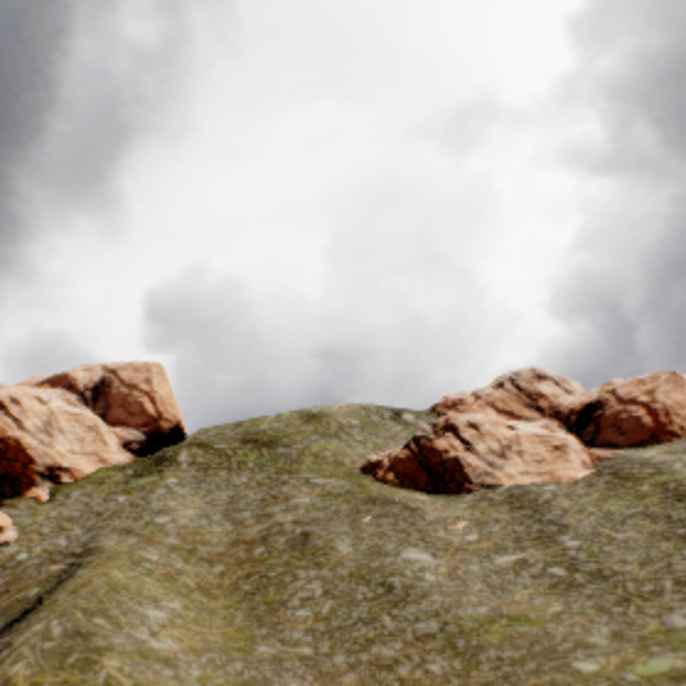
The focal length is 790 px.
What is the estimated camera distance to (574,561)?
38.2m

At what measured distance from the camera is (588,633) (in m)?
30.5

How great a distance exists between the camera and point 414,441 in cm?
5999

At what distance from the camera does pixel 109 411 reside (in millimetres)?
77175

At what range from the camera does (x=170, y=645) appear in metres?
33.2

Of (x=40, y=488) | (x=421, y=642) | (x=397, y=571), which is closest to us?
(x=421, y=642)

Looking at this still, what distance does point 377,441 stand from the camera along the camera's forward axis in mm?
73740

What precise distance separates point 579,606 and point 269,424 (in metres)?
49.0

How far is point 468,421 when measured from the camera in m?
60.2

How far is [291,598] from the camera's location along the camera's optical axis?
130ft

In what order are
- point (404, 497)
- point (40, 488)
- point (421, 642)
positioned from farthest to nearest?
point (40, 488)
point (404, 497)
point (421, 642)

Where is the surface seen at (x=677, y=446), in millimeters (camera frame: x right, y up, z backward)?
(22663, -7241, -52139)

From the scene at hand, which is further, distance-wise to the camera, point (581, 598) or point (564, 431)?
point (564, 431)

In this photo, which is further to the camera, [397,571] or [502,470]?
[502,470]

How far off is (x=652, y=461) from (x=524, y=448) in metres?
9.70

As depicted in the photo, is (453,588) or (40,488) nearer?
(453,588)

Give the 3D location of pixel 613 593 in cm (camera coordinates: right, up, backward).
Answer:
(1229, -1143, -3374)

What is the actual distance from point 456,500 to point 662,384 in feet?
60.0

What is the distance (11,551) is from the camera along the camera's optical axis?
184ft

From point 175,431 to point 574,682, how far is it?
188 feet

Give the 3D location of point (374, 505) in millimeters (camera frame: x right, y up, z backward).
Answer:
(2199, -11254, -52164)

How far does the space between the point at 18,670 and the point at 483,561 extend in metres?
23.4

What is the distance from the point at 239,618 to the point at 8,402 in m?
40.4
